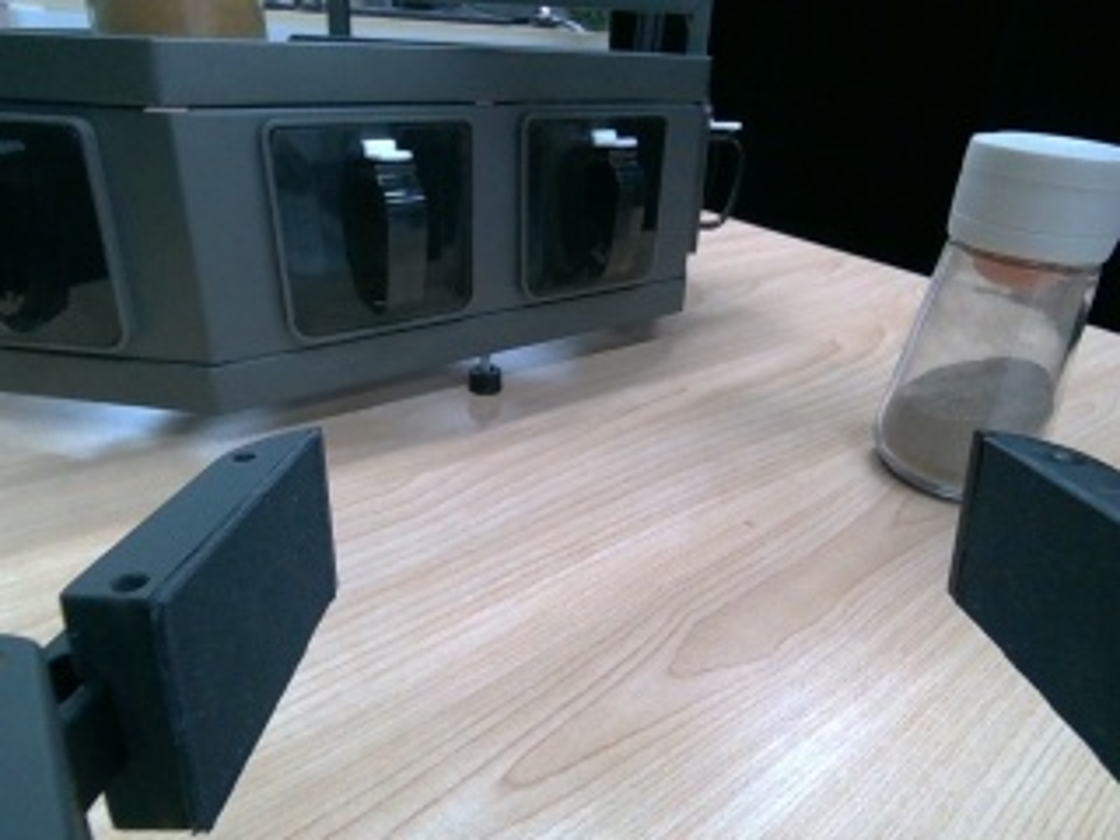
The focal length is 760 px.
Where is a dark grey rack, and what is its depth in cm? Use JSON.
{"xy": [271, 225], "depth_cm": 26.4}
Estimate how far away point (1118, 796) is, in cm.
17.8
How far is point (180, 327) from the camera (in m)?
0.26
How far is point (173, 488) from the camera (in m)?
0.27
